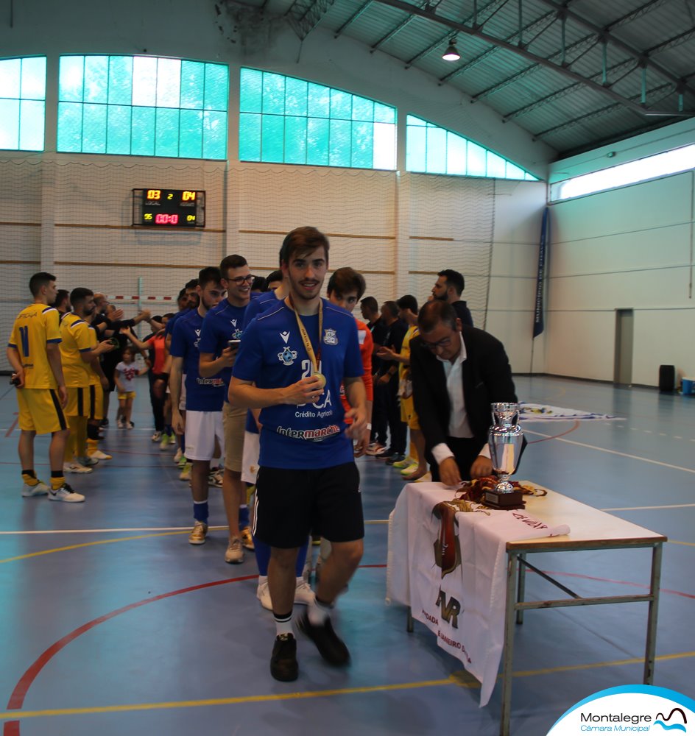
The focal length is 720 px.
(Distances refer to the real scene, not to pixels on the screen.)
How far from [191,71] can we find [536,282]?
13145mm

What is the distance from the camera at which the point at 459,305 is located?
6.38 m

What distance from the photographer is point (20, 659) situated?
3219 millimetres

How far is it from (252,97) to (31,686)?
2086 centimetres

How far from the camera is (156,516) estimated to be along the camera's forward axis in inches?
230

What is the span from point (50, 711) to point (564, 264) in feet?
77.0

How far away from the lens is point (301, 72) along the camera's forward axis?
21812 millimetres

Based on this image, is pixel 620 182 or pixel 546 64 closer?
pixel 546 64

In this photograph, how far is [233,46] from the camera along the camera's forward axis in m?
21.3

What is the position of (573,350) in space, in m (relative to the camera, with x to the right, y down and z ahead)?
(7.52, -0.58, 24.03)

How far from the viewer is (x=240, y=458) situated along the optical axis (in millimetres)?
4629

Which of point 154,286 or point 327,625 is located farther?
point 154,286

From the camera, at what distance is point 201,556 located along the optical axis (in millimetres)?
4793

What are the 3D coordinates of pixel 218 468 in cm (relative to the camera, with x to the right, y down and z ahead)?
(-137, 107, 766)

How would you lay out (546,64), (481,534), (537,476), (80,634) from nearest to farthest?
(481,534)
(80,634)
(537,476)
(546,64)

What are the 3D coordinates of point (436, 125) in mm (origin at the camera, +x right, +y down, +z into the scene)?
(2866, -7838, 23312)

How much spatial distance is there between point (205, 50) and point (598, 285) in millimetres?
13827

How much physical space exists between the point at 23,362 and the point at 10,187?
16.9 metres

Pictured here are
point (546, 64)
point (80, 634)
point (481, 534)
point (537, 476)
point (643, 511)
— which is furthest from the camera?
point (546, 64)

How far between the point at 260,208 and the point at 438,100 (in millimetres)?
6800

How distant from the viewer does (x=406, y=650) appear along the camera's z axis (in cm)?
340

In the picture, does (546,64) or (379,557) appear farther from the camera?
(546,64)

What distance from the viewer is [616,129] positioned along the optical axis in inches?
848
